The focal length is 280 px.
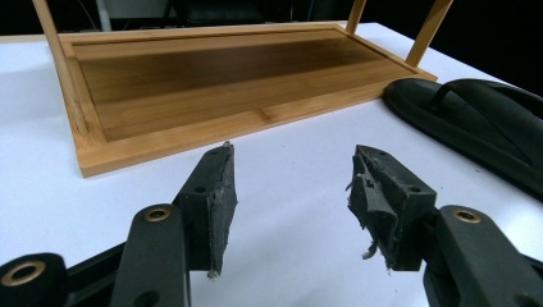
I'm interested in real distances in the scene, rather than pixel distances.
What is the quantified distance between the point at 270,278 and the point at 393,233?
103 millimetres

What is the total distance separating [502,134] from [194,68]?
319 mm

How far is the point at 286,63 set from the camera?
37.2 cm

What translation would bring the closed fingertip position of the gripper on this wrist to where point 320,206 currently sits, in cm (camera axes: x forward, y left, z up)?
(9.3, -2.7, -3.2)

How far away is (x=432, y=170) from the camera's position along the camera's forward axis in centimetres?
26.1

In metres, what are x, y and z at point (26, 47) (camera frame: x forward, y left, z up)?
(0.303, 0.269, 0.116)

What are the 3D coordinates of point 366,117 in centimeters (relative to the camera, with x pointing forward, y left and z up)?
(31.4, -10.8, 4.2)

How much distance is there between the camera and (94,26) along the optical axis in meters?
1.529

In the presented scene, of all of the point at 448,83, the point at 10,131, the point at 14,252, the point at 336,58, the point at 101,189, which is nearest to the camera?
the point at 14,252

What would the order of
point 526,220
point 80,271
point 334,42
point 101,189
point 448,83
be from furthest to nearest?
point 334,42, point 448,83, point 526,220, point 101,189, point 80,271

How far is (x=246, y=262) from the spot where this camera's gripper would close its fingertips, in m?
0.081

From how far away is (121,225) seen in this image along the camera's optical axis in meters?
0.170

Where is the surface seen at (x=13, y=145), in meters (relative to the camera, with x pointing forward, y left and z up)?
(0.202, 0.189, 0.006)

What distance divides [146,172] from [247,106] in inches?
4.70

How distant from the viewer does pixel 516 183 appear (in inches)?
10.48

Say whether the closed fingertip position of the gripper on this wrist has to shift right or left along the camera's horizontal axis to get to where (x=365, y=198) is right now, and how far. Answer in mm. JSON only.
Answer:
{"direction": "right", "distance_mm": 20}

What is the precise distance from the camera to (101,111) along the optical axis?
23.7 cm

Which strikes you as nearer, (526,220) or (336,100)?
(526,220)

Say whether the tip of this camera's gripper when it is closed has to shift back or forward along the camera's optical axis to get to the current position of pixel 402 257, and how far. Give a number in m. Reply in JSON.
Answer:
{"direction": "back", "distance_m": 0.036}

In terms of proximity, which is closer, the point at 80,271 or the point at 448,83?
the point at 80,271

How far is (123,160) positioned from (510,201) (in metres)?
0.327

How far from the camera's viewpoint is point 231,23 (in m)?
1.253

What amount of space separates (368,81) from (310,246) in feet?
0.893

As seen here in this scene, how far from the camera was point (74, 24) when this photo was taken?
1580 mm

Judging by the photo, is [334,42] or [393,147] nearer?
[393,147]

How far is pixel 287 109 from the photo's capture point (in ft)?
0.920

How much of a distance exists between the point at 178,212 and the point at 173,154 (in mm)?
161
